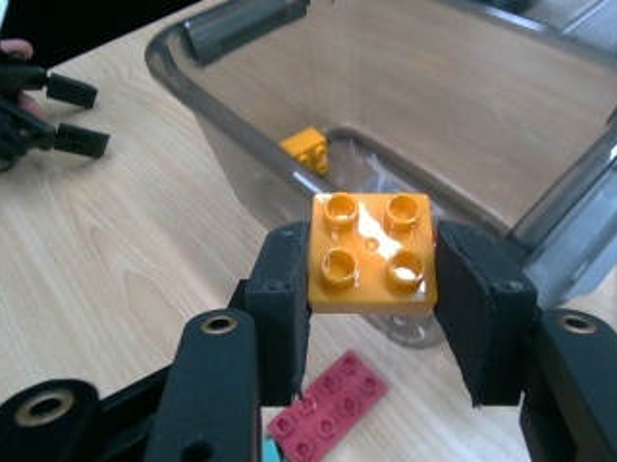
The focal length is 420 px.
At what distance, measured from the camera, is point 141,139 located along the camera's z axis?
401 millimetres

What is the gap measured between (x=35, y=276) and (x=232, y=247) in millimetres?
145

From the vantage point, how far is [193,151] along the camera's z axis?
0.381 meters

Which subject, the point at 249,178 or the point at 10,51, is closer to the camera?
the point at 249,178

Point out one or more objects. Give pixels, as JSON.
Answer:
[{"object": "clear container", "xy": [594, 162]}]

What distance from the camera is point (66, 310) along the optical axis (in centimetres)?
29.8

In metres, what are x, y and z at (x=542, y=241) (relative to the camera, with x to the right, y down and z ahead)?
(0.081, 0.004, 0.139)

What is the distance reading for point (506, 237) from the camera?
0.460 ft

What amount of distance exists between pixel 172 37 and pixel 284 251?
0.214m

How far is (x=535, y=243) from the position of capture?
5.40 inches

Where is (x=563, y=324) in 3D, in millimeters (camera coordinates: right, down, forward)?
(41, 15, 64)

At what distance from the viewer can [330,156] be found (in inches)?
13.91

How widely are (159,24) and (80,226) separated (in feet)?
1.045

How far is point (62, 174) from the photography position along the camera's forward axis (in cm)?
38.4

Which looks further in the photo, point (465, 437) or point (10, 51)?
point (10, 51)

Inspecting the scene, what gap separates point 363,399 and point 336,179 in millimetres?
173

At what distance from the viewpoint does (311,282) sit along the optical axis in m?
0.098

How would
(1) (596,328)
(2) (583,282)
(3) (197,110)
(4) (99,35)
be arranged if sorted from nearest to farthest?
(1) (596,328)
(2) (583,282)
(3) (197,110)
(4) (99,35)
